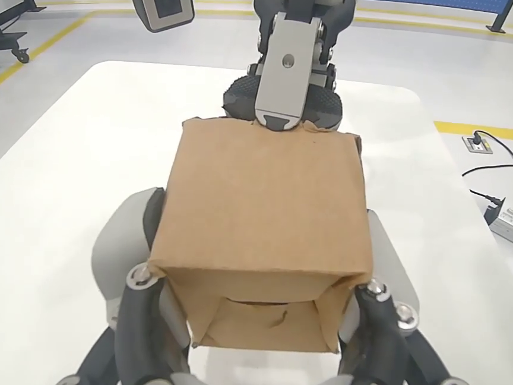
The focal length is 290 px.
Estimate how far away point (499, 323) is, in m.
0.245
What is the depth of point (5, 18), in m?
2.370
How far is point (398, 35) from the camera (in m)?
2.338
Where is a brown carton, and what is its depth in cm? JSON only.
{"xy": [260, 248], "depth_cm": 8.9}
